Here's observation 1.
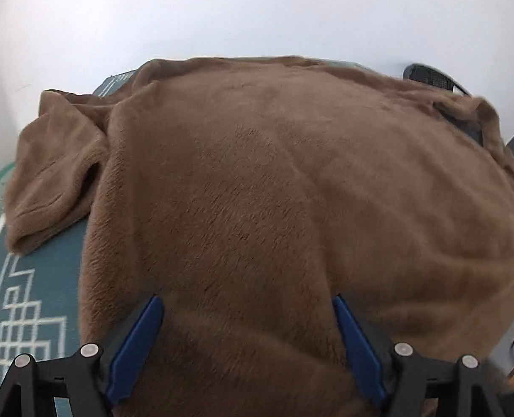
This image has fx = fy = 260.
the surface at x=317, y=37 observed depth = 0.643 m.
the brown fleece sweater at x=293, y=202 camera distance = 0.160 m.
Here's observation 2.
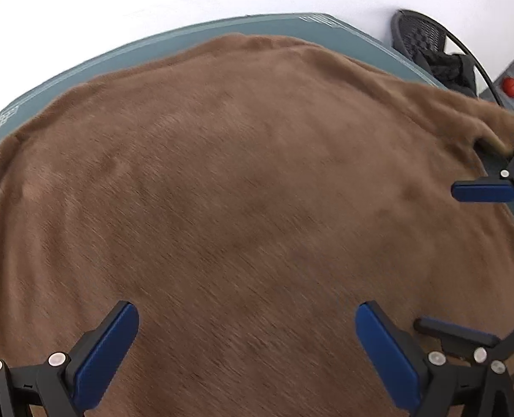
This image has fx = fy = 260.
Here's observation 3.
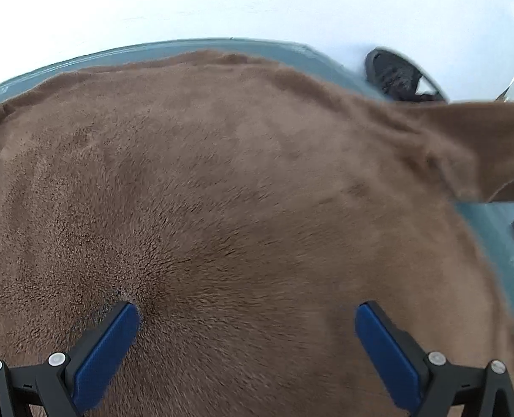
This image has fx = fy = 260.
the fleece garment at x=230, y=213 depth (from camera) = 0.169 m.
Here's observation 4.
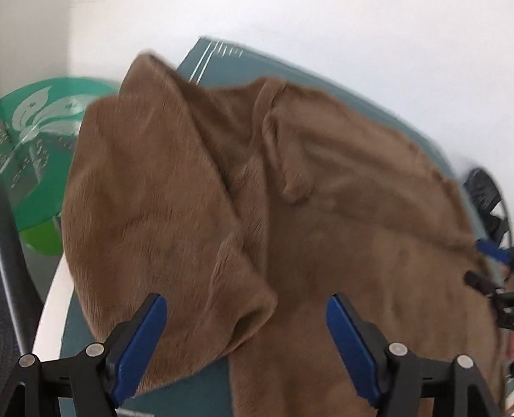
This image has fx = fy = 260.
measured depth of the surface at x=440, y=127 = 0.623 m.
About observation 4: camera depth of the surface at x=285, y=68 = 0.506 m.
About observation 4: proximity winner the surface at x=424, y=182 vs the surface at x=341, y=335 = The surface at x=341, y=335.
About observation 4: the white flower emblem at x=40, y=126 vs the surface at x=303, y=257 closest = The surface at x=303, y=257.
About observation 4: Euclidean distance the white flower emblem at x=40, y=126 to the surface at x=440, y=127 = 1.010 m.
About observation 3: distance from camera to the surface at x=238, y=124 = 0.238 m.
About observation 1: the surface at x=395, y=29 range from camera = 0.644 m.
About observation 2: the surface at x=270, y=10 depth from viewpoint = 0.440 m.
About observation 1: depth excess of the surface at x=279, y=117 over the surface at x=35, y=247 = 0.127 m.
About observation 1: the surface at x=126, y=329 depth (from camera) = 0.076 m.
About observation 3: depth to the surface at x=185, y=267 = 0.138 m.
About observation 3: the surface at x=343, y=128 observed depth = 0.277 m.
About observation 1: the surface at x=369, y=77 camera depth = 0.438 m.
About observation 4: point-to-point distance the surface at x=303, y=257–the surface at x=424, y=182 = 0.344 m.
